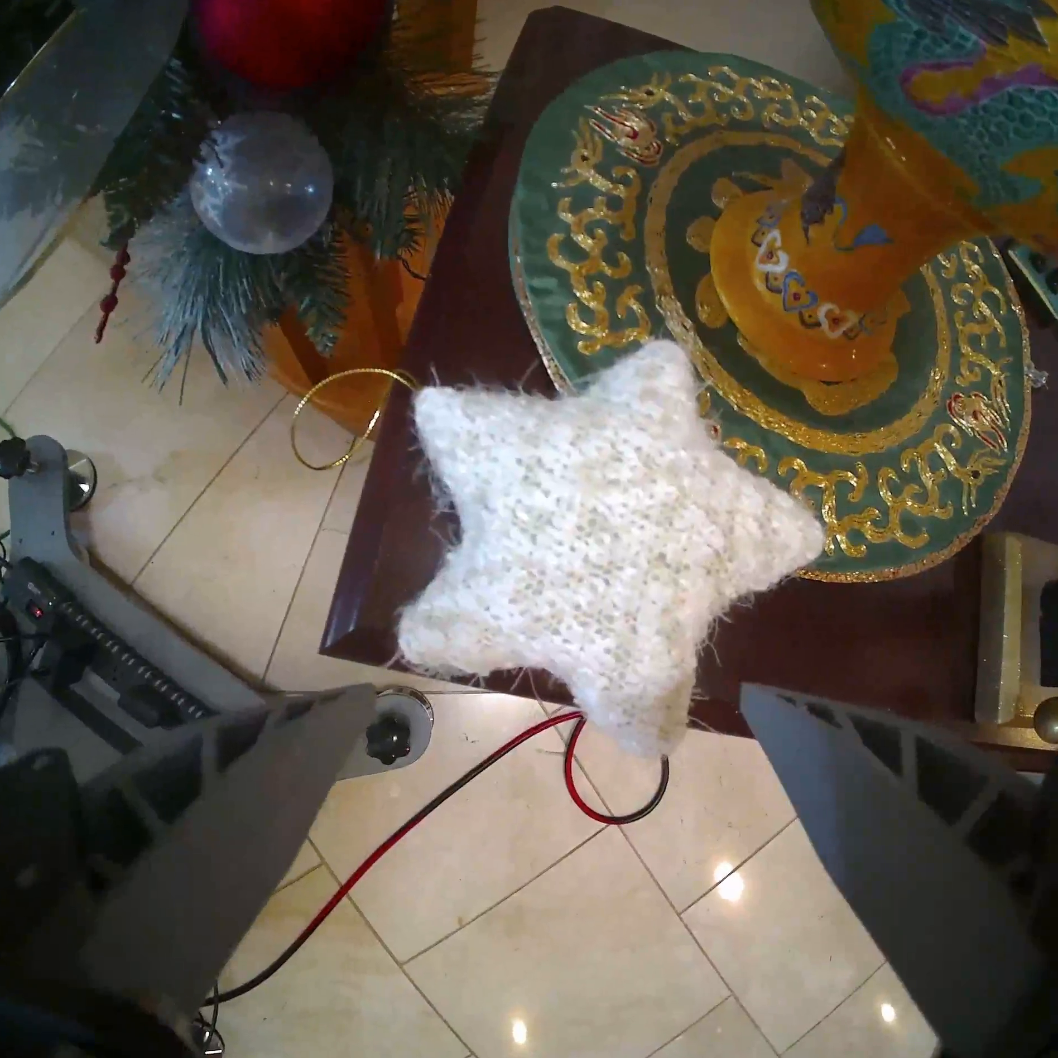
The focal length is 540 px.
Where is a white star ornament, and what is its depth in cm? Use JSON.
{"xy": [595, 538], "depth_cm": 13.4}
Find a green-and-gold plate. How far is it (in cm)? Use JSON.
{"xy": [572, 252], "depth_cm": 19.4}
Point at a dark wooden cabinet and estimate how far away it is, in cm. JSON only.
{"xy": [819, 639], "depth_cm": 19.5}
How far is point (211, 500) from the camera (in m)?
0.805
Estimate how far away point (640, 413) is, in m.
0.145
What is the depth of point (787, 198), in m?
0.201
